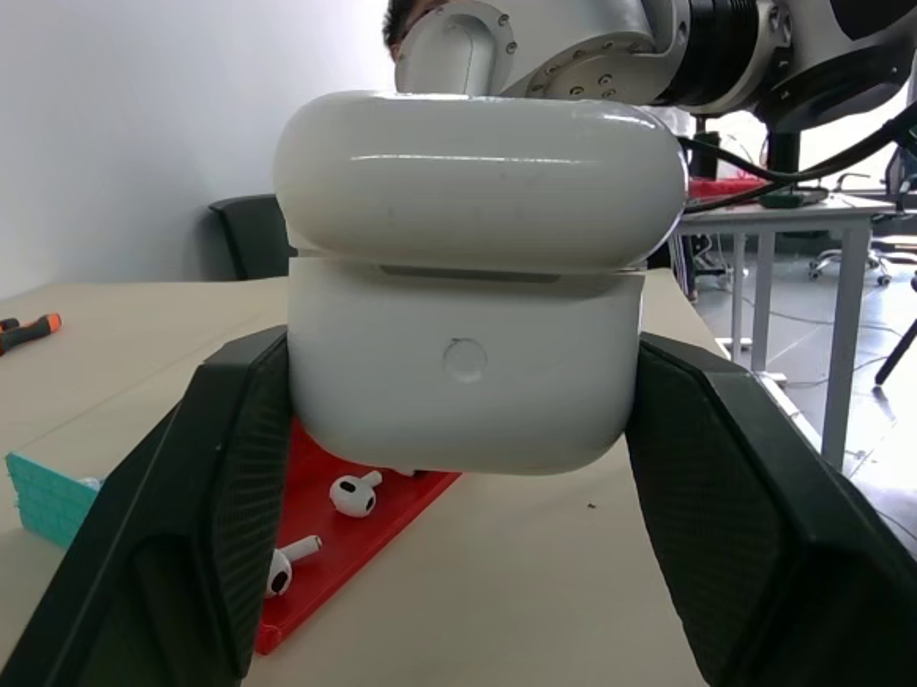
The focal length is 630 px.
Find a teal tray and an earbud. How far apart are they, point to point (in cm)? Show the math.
Teal tray: pixel (52, 501), depth: about 28.6 cm
Earbud: pixel (354, 498), depth: about 26.9 cm
Offset in the image plane: about 14.1 cm
Depth offset = 28.6 - 26.9 = 1.7 cm
Distance = sqrt(offset in the image plane^2 + depth offset^2) = sqrt(14.1^2 + 1.7^2) = 14.2 cm
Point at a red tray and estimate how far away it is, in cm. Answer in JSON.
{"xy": [354, 540], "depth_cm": 26.1}
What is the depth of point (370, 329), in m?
0.09
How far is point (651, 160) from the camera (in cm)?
7.4
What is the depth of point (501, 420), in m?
0.08
